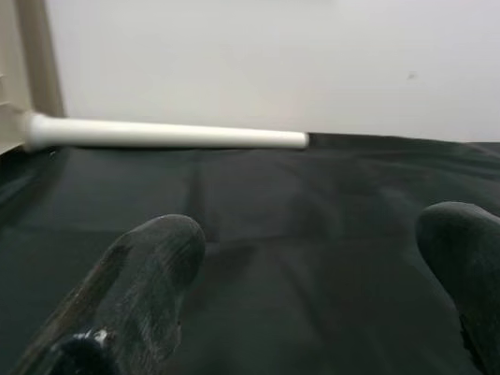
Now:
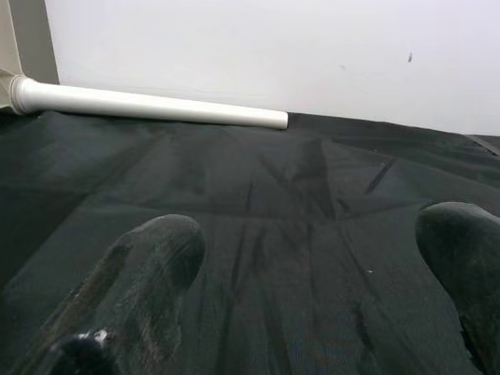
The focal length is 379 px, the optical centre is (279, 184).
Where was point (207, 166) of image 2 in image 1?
[258, 190]
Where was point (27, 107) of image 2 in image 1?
[40, 143]
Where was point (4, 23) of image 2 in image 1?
[15, 59]
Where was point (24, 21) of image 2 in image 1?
[31, 57]
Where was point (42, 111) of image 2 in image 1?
[55, 147]
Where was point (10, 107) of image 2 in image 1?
[23, 145]
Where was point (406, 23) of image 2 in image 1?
[406, 44]
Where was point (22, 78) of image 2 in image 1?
[34, 114]
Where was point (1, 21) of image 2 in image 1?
[13, 57]
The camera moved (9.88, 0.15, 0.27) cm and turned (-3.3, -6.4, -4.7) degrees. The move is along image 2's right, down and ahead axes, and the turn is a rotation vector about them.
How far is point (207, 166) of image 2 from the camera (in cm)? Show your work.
In image 1: (258, 190)
Lens distortion: small
Corrected for the turn = (258, 190) rotated by (3.3, 6.4, 4.7) degrees = (301, 168)
Disparity in x = 301 - 207 = 94 px
Pixels from centre = 301 - 279 = 22 px
Depth = (focal length * move right - pixels from centre * move ahead) / disparity = (379 * 9.88 - 22 * 0.27) / 94 = (3744.52 - 5.94) / 94 = 3738.58 / 94 = 39.8 cm
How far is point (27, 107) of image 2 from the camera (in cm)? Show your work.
In image 1: (40, 143)
Lens distortion: small
Corrected for the turn = (40, 143) rotated by (3.3, 6.4, 4.7) degrees = (98, 107)
Disparity in x = 98 - 27 = 71 px
Pixels from centre = 98 - 279 = -181 px
Depth = (focal length * move right - pixels from centre * move ahead) / disparity = (379 * 9.88 - (-181) * 0.27) / 71 = (3744.52 - (-48.87)) / 71 = 3793.39 / 71 = 53.4 cm
